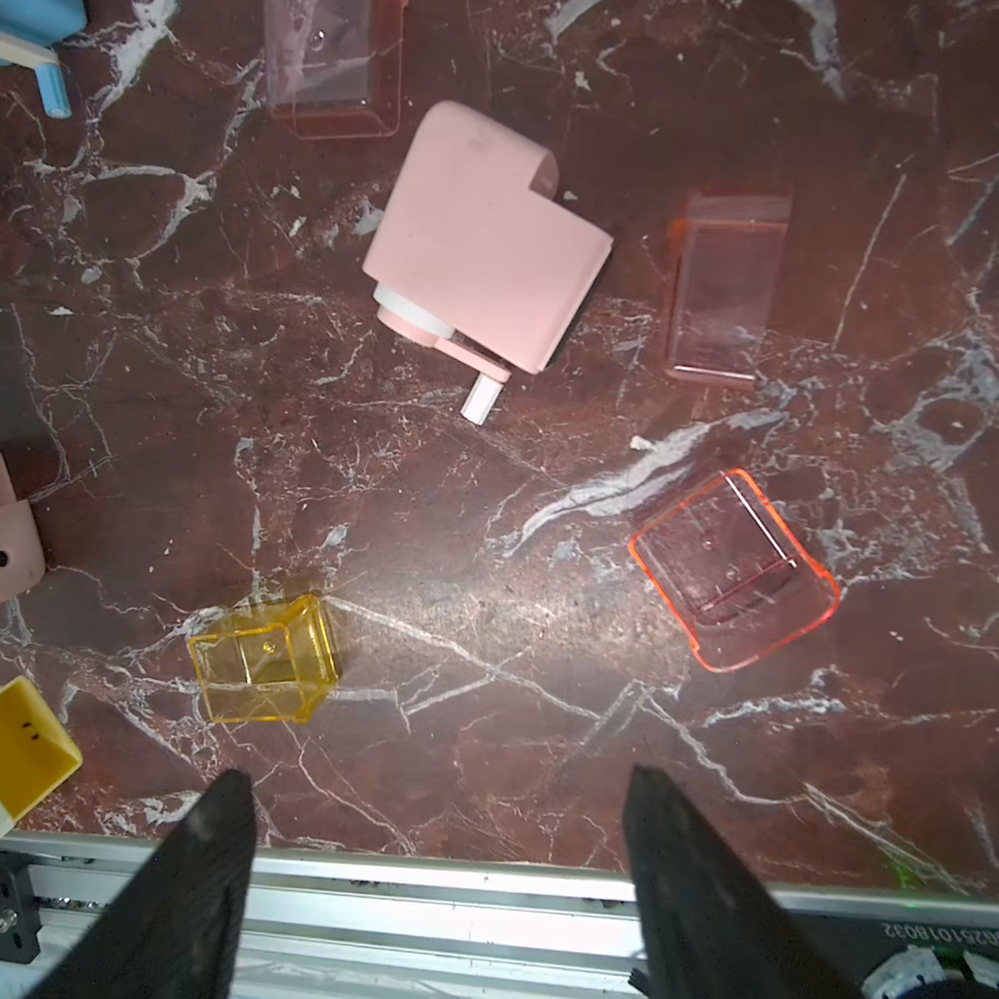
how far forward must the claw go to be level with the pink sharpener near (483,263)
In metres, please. about 0.149 metres
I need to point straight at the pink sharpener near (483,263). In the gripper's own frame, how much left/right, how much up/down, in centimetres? right: 1.4 centimetres, up: 5.3 centimetres
